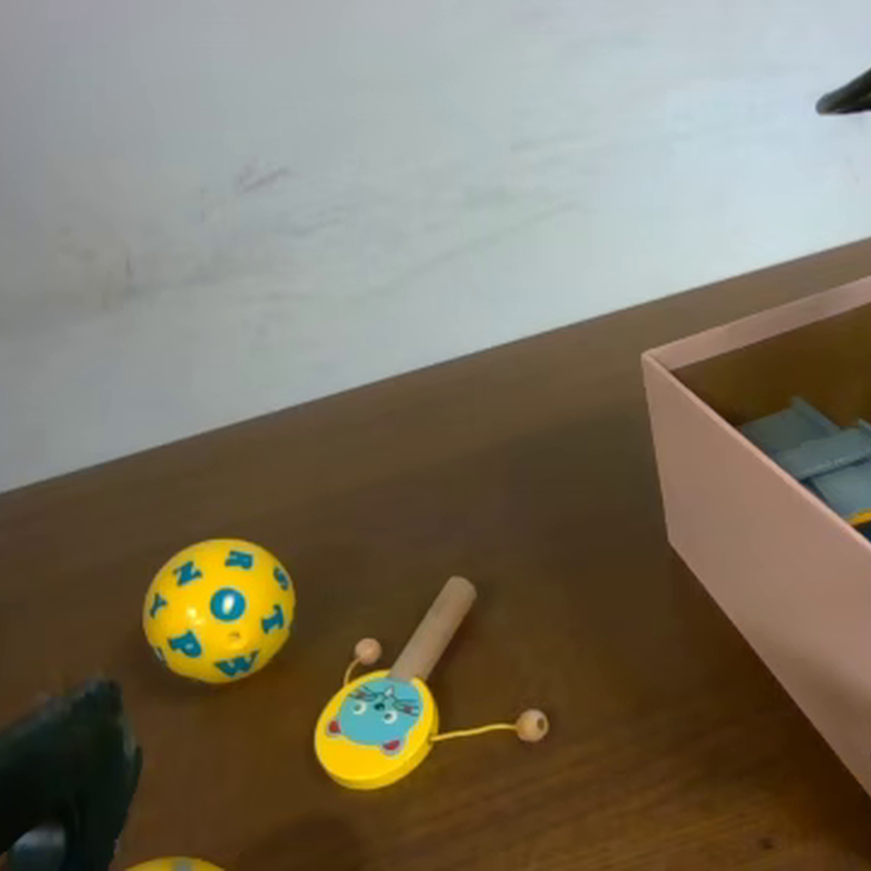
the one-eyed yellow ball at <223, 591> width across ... 61 mm.
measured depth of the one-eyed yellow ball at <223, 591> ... 331 mm.
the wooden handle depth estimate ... 346 mm.
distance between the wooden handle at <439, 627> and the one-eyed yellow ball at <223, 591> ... 93 mm.
